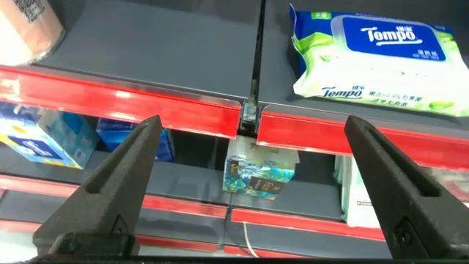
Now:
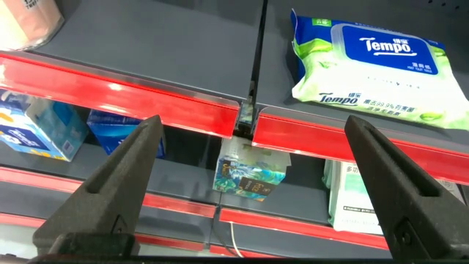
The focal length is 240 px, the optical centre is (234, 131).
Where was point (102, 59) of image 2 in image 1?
[104, 67]
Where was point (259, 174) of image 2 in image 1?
[268, 172]
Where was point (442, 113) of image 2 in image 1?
[453, 101]
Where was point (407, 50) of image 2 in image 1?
[412, 37]
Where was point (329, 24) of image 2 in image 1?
[329, 17]
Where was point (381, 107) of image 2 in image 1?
[387, 98]
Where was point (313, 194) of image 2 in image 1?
[324, 190]
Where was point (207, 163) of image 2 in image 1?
[215, 165]
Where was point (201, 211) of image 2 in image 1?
[213, 212]
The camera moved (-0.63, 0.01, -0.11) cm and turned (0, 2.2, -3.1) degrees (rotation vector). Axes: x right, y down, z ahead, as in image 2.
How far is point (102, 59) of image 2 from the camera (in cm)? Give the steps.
Same point in image 1: (104, 67)
Lens distortion: small
With the camera's turn undone = (104, 67) rotated by (0, -2.2, 3.1) degrees = (96, 58)
Disparity in x = 96 - 102 = -6 px, too small to triangulate
Depth ≈ 25.3 cm
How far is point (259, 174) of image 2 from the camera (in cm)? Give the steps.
Same point in image 1: (268, 172)
Lens distortion: small
With the camera's turn undone = (268, 172) rotated by (0, -2.2, 3.1) degrees = (256, 173)
Disparity in x = 256 - 259 = -3 px, too small to triangulate
Depth ≈ 49.0 cm
